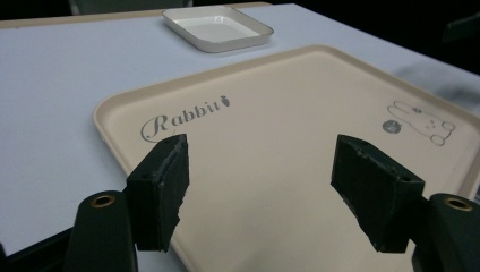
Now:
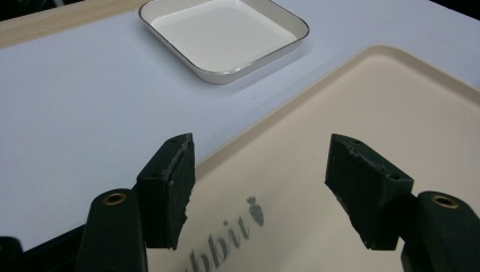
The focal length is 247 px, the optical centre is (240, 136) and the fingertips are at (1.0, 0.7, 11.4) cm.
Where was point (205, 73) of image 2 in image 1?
[202, 41]
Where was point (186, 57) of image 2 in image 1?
[190, 33]
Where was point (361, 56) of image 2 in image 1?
[307, 48]
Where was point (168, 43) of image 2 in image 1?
[179, 28]
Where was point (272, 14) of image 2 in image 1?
[249, 22]
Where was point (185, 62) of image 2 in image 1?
[189, 39]
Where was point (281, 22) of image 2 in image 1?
[254, 28]
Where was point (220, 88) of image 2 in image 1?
[211, 55]
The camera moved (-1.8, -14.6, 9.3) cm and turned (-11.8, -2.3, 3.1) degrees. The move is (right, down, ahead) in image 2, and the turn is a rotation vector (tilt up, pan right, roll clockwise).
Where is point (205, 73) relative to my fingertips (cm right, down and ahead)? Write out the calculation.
Match in image 1: (202, 41)
Lens distortion: small
With the camera's turn undone = (202, 41) rotated by (11.8, 2.3, -3.1) degrees = (201, -20)
Shift in y = -20 - 73 = -93 px
Pixels from centre = -20 - 136 = -156 px
Depth = (focal length * move down - pixels from centre * move ahead) / shift = (247 * (-14.6) - (-156) * 9.3) / (-93) = (-3606.2 - (-1450.8)) / (-93) = -2155.4 / (-93) = 23.2 cm
Right of the camera = (x - centre x) * depth / focal length = (205 - 240) * 23.2 / 247 = -3.3 cm
Down from the camera = (y - centre y) * depth / focal length = (73 - 136) * 23.2 / 247 = -5.9 cm
Offset = (right, down, depth) - fingertips = (-3.3, -5.9, 23.2) - (1.0, 0.7, 11.4) = (-4.3, -6.6, 11.8) cm
Between the fingers? no
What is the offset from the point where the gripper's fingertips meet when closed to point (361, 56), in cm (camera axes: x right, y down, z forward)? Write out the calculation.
Match in image 1: (307, 48)
Lens distortion: small
With the camera's turn undone = (307, 48) rotated by (11.8, 2.3, -3.1) degrees = (319, -21)
Shift in y = -21 - 56 = -77 px
Pixels from centre = -21 - 136 = -157 px
Depth = (focal length * move down - pixels from centre * move ahead) / shift = (247 * (-14.6) - (-157) * 9.3) / (-77) = (-3606.2 - (-1460.1)) / (-77) = -2146.1 / (-77) = 27.9 cm
Right of the camera ~ 13.9 cm
Down from the camera ~ -9.1 cm
Offset = (right, down, depth) - fingertips = (13.9, -9.1, 27.9) - (1.0, 0.7, 11.4) = (12.9, -9.8, 16.5) cm
Between the fingers? no
